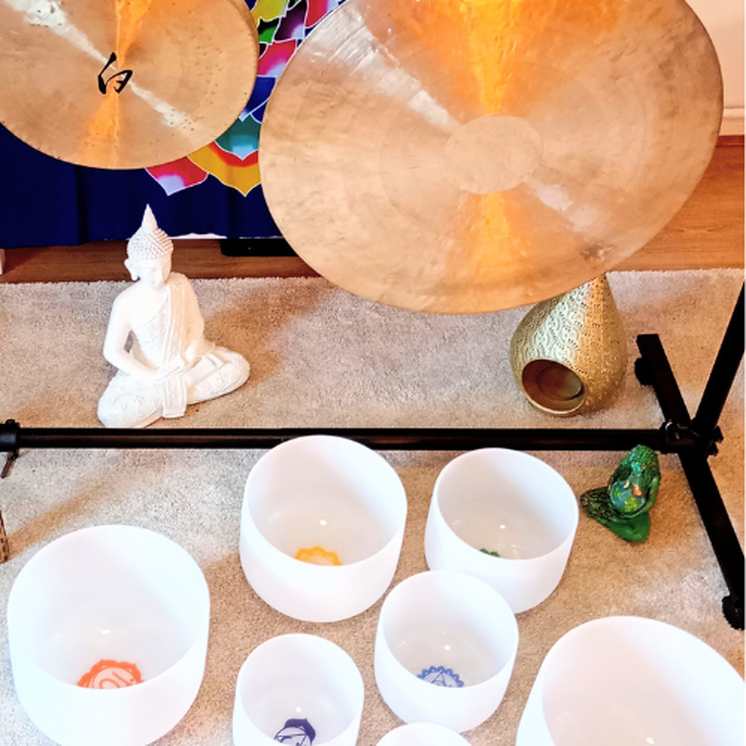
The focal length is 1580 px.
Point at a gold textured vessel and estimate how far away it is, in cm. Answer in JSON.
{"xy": [572, 351], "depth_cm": 254.7}
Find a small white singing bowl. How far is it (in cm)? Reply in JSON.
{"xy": [321, 528], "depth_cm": 244.4}
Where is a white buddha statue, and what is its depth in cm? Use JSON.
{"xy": [161, 342], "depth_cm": 252.4}
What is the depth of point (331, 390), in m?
2.64
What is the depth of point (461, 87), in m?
1.83
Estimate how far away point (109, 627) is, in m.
2.29
